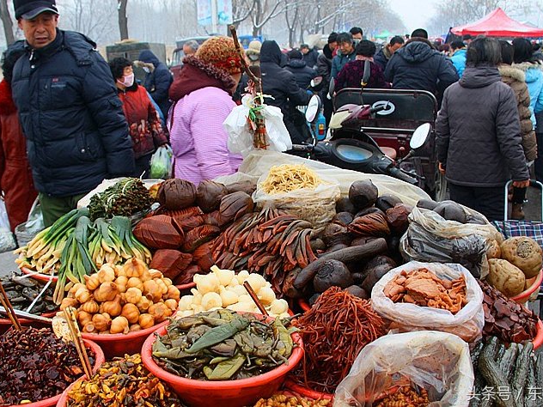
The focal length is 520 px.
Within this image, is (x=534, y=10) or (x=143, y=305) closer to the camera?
(x=143, y=305)

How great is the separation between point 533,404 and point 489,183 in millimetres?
3271

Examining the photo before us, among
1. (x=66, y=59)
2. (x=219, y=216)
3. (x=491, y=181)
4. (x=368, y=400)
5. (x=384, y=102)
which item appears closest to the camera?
(x=368, y=400)

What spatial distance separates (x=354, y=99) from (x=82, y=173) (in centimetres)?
379

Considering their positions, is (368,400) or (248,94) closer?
(368,400)

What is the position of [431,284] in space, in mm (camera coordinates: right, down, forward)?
(685, 347, 2233)

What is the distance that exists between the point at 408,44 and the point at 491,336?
21.6 ft

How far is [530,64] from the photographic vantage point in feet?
22.5

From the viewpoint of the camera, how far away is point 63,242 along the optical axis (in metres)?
3.10

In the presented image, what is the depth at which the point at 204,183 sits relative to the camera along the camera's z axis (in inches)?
129

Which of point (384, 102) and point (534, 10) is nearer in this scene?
point (384, 102)

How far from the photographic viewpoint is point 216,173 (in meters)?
4.13

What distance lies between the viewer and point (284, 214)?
10.0 ft

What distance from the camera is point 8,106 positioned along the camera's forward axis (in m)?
4.46

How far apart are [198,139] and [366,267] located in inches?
74.4

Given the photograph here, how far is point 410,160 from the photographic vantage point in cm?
582

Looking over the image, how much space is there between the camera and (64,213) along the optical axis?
444cm

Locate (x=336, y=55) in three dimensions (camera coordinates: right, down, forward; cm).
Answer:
(137, -314, 1102)

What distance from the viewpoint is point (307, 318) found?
219 centimetres

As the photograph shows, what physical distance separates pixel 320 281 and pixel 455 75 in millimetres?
6274

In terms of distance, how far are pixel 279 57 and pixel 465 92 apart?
325 cm

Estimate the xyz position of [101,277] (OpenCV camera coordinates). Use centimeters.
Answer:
(-82, 36, 247)

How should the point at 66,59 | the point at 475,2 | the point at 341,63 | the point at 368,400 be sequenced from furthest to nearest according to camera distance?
the point at 475,2
the point at 341,63
the point at 66,59
the point at 368,400
